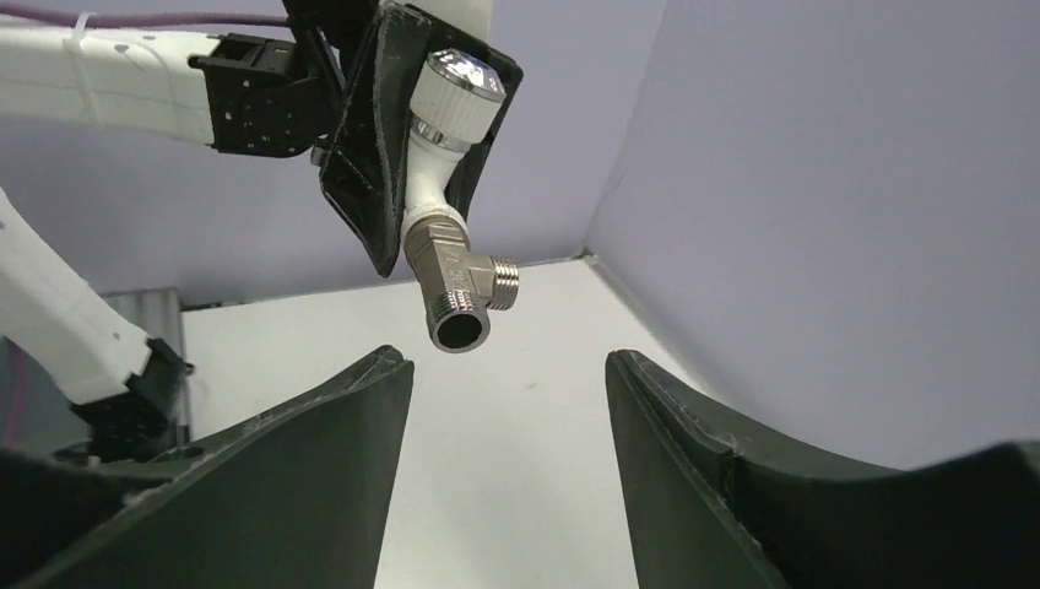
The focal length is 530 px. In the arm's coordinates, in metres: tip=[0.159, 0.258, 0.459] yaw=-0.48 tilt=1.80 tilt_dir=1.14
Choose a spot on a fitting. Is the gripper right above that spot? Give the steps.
Fitting: pixel (467, 281)
Spot straight below the gripper: below the image
Error right in the image ≈ -0.014 m
Error up in the image ≈ 0.037 m
Image right, in the arm's axes = (cos(yaw), sin(yaw)) = (cos(-0.48), sin(-0.48)) = (0.887, -0.462)
Image up, in the arm's axes = (-sin(yaw), cos(yaw)) = (0.462, 0.887)
Move = error right × image right + error up × image up = -0.014 × (0.887, -0.462) + 0.037 × (0.462, 0.887) = (0.005, 0.039) m
Target = tip + move = (0.159, 0.258) + (0.005, 0.039) = (0.164, 0.297) m
Length of the move = √(0.005² + 0.039²) = 0.039 m
Lined up (within 0.02 m)? 0.039 ≥ 0.02, so no
